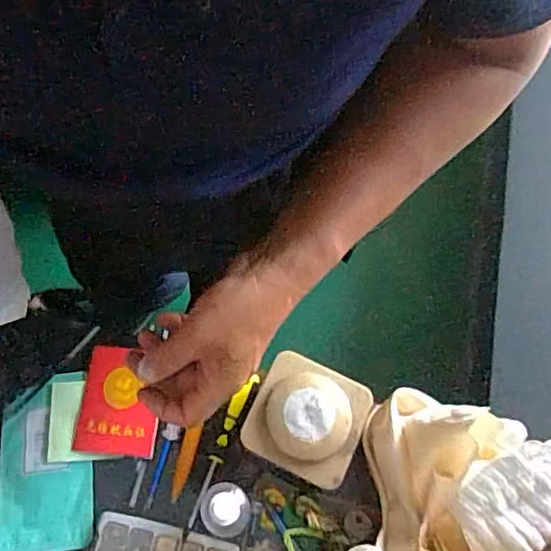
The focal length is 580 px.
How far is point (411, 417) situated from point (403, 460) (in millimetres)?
37

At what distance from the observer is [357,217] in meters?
0.42

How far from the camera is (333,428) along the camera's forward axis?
0.53 m

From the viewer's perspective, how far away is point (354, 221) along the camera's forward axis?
419 mm

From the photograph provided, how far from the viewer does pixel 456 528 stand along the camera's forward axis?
0.47 metres

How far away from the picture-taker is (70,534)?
0.55m

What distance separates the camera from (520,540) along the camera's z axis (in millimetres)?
467

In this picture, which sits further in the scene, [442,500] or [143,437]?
[143,437]

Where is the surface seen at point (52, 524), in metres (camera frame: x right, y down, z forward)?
(-0.211, 0.233, 0.547)

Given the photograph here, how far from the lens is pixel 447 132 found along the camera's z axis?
406 mm

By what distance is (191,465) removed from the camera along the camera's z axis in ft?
1.86

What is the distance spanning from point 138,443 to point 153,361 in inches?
7.41

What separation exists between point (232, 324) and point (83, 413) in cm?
26.3

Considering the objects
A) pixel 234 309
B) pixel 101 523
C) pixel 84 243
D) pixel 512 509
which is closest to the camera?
pixel 234 309

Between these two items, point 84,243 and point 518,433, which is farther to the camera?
point 84,243

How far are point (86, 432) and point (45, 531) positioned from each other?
0.305 feet

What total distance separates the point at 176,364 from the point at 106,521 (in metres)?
0.23

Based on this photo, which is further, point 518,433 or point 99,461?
point 99,461

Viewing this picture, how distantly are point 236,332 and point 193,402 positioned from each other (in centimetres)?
7.3

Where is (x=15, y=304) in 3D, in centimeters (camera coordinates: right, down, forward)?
(-24.1, 2.6, 52.1)

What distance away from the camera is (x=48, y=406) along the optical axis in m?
0.58

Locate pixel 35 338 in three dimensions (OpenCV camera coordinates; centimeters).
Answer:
(-25.3, 6.6, 59.8)

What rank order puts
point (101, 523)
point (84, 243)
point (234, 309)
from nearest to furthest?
point (234, 309)
point (101, 523)
point (84, 243)
